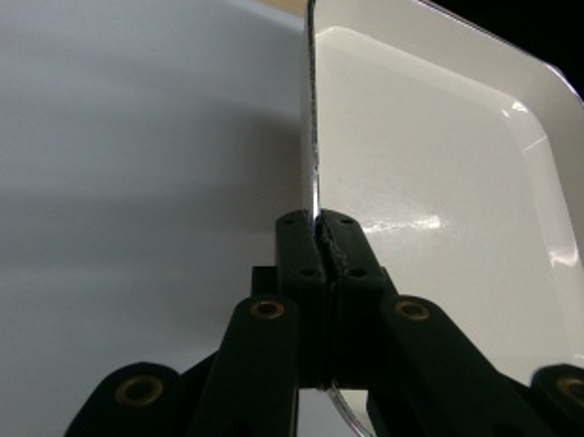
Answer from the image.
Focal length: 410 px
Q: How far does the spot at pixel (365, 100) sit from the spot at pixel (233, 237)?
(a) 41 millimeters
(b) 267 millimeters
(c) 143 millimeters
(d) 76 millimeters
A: (d)
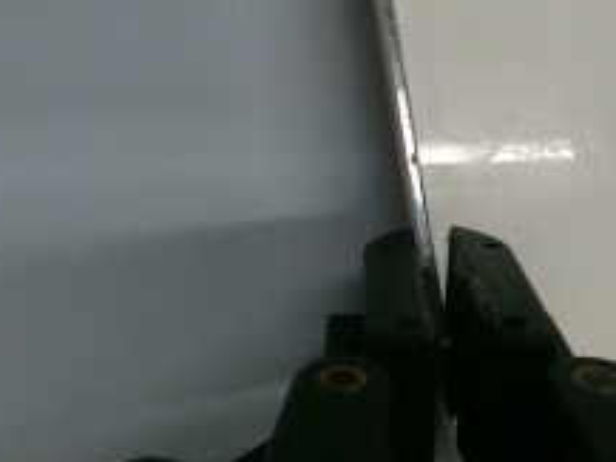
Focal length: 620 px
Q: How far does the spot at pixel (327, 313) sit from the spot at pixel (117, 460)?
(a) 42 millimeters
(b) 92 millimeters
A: (a)
